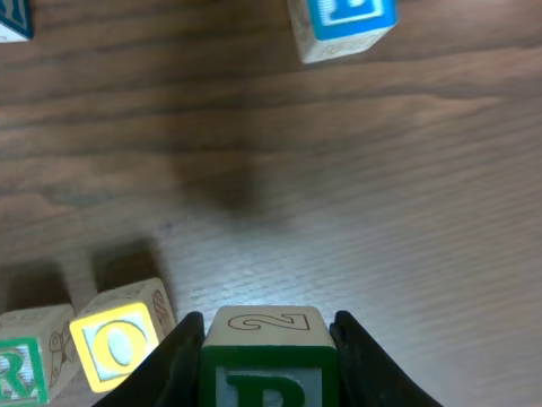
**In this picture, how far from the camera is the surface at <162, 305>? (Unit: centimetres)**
15.3

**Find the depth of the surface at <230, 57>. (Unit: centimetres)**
15.7

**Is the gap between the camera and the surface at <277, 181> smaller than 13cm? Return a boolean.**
False

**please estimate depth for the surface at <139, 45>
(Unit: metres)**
0.153

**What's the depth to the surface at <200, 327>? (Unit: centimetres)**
8.9

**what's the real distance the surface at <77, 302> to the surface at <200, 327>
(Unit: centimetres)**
10.1

